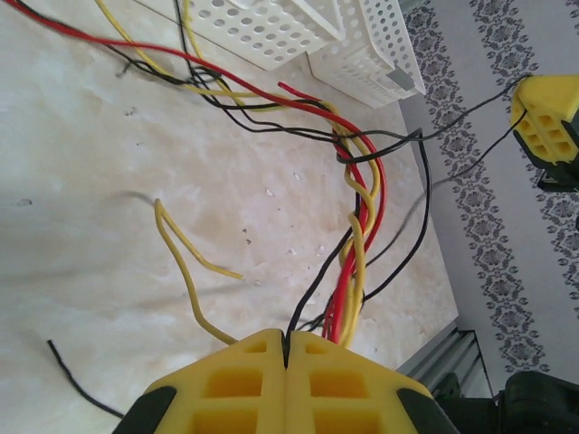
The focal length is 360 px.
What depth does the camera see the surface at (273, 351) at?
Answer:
7.9 cm
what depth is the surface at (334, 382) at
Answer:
7.3 cm
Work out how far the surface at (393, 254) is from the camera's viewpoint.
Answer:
48.3 cm
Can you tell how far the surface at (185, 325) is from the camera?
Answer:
20.6 cm
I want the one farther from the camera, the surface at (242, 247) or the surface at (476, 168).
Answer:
the surface at (476, 168)
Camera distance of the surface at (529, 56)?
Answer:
65.9 cm
